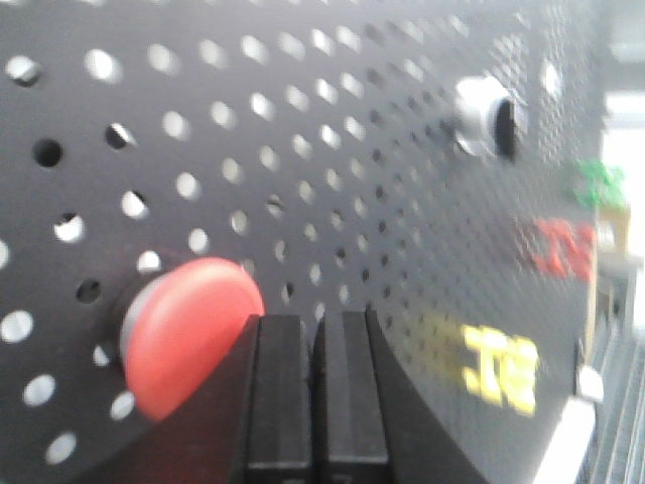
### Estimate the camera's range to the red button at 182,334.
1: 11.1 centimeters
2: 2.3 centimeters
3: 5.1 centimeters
1

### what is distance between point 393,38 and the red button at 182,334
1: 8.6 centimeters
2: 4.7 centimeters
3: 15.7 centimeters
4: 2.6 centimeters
3

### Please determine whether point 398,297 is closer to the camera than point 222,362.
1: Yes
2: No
2

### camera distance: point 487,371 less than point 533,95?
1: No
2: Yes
2

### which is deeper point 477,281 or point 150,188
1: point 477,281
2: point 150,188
1

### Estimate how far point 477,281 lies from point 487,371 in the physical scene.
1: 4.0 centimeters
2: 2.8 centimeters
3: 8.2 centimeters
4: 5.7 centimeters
4

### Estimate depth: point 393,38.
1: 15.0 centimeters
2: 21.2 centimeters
2

